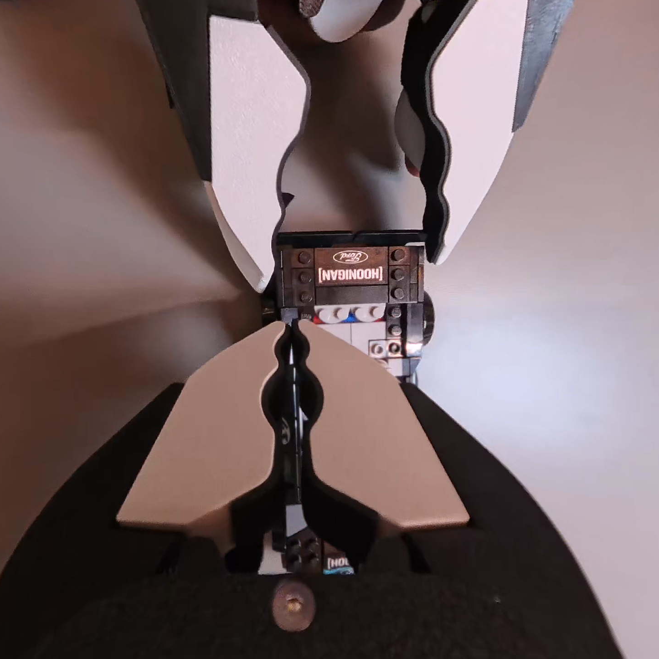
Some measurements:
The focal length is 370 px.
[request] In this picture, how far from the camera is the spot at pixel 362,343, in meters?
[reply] 0.165 meters.
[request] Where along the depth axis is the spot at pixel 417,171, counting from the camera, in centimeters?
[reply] 18.0 centimeters or so.
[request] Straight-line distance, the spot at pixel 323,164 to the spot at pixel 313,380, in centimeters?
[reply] 12.1 centimeters or so.
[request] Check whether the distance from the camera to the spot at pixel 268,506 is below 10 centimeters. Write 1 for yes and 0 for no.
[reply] 1
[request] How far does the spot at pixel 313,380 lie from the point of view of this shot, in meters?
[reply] Somewhere near 0.097 meters.
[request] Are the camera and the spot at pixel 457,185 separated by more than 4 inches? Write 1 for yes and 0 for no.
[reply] 1
